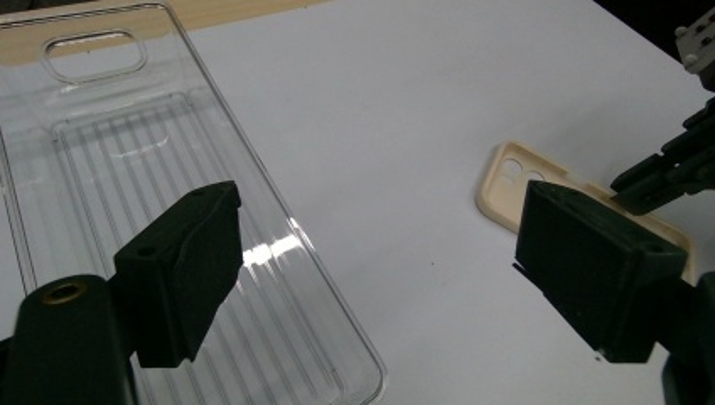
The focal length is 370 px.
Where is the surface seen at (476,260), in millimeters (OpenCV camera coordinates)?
(84, 41, 257)

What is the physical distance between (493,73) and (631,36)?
9.78 inches

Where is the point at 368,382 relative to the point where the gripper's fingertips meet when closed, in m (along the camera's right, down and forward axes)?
(-0.004, 0.098, 0.091)

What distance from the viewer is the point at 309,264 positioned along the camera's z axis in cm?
23.1

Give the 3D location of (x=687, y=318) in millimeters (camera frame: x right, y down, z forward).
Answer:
(56, 20, 62)

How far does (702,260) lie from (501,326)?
199mm

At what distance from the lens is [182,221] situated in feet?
0.254

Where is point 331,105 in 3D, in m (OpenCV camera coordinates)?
(-0.022, -0.082, 0.307)

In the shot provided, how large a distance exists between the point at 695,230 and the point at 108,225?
450 millimetres

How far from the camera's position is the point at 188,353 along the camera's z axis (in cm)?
7.2

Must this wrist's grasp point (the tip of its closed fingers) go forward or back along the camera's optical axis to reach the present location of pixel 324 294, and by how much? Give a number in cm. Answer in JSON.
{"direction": "forward", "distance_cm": 11.2}

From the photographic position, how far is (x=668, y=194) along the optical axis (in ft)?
0.865

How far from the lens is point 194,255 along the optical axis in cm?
7.3

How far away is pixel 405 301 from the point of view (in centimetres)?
23.2

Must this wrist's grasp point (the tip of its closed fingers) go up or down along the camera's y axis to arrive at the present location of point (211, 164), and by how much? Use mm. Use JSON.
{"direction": "up", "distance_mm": 29}

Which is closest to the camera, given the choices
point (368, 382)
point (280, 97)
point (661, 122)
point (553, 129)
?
point (368, 382)

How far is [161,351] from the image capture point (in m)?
0.069

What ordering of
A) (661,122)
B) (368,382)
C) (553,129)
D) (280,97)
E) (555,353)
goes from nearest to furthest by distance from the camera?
(368,382) → (555,353) → (280,97) → (553,129) → (661,122)

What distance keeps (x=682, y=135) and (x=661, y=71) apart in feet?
0.769

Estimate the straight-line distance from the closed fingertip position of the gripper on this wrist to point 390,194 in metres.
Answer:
0.161

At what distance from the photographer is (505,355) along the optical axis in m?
0.226

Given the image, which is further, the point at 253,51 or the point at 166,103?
the point at 253,51

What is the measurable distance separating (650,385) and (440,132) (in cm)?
22.8

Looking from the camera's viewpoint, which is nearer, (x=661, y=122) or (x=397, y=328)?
(x=397, y=328)

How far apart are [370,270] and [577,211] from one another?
0.169 metres

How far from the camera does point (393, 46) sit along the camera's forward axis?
365 millimetres
